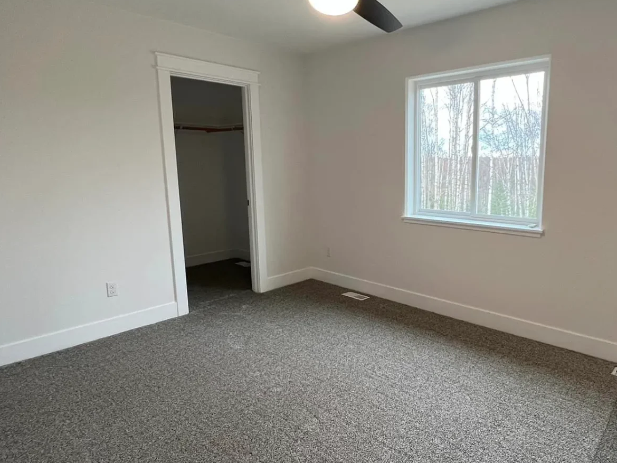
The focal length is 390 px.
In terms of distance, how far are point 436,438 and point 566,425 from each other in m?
0.69

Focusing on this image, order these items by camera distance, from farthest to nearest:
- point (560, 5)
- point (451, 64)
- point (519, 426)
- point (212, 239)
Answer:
point (212, 239) → point (451, 64) → point (560, 5) → point (519, 426)

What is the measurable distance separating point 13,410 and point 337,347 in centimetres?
187

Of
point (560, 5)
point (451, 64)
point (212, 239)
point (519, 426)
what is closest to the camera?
point (519, 426)

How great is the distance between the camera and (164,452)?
2.07 m

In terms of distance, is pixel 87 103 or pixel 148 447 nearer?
pixel 148 447

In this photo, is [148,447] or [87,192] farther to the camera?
[87,192]

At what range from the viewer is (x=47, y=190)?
3217 millimetres

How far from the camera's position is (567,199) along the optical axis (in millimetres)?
2458

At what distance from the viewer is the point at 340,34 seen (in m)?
3.58

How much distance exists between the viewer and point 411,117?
11.4 feet

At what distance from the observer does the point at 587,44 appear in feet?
7.36

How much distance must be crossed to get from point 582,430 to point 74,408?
276 centimetres

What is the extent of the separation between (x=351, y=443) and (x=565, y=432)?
3.55ft

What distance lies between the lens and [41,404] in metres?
2.61

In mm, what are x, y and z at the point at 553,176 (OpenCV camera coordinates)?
(1765, -399, 2512)

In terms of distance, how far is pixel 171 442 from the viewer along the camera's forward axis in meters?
2.13

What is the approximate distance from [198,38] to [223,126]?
1994 mm

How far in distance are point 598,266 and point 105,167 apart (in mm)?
3726

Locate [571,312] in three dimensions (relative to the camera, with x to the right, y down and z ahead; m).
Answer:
(1.92, 0.59, 2.53)

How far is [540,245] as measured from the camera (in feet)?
8.69

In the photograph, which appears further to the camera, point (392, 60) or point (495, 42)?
point (392, 60)

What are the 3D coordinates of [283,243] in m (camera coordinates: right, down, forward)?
(-0.22, 0.12, 4.53)
